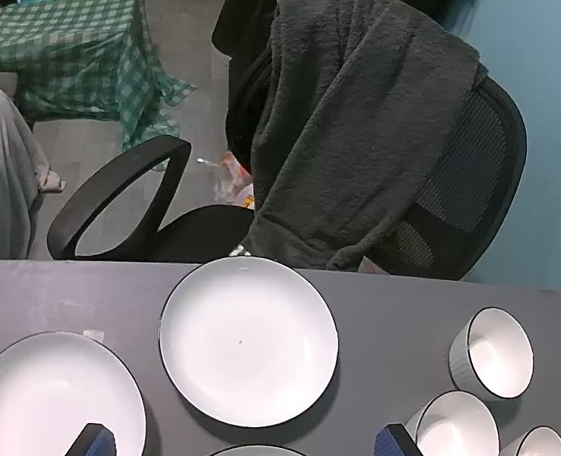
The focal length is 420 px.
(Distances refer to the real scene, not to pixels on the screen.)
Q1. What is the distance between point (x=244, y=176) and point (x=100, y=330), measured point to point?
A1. The real-world distance between point (x=244, y=176) and point (x=100, y=330) is approximately 34.1 inches.

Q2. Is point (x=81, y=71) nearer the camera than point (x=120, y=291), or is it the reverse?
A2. When point (x=81, y=71) and point (x=120, y=291) are compared by distance to the camera, the closer is point (x=120, y=291).

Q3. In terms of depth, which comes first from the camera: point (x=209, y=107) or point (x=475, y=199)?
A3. Looking at point (x=209, y=107) and point (x=475, y=199), what sits nearer the lens is point (x=475, y=199).

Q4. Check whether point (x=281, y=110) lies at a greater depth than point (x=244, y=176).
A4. no

